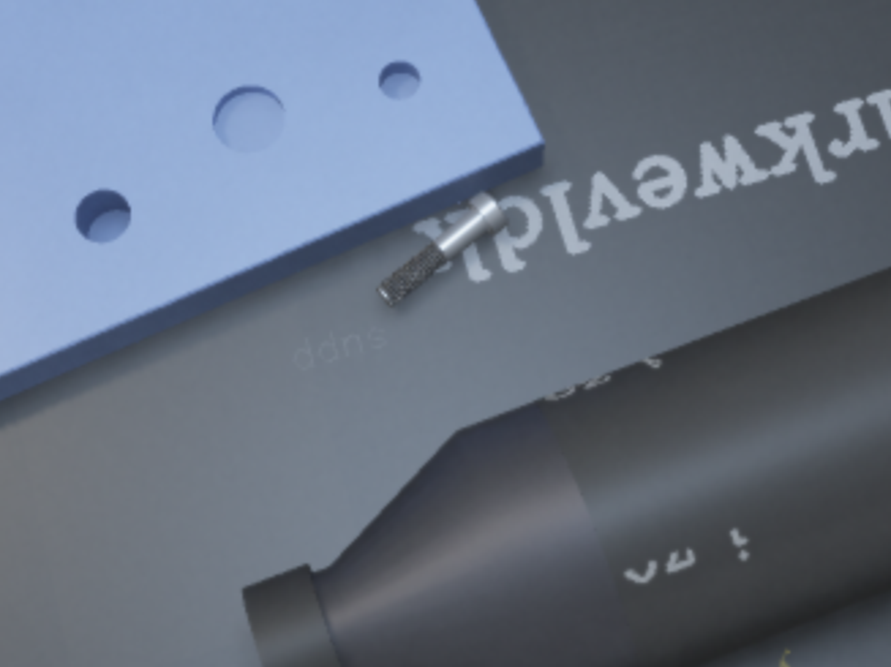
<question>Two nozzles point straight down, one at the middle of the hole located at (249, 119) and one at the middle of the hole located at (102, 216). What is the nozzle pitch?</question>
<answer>4 cm.</answer>
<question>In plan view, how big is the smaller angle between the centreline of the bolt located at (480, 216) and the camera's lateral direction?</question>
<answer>40°.</answer>
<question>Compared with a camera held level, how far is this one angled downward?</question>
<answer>76°.</answer>
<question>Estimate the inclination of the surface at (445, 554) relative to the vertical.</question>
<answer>62°.</answer>
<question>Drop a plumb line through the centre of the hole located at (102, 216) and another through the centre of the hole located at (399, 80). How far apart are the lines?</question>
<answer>7 cm.</answer>
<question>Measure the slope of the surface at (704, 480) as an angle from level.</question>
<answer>2°.</answer>
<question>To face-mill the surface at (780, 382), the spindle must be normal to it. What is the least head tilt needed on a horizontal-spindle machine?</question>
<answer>67°.</answer>
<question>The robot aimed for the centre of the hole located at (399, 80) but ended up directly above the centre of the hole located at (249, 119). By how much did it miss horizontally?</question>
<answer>3 cm.</answer>
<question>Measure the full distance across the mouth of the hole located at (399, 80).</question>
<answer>1 cm.</answer>
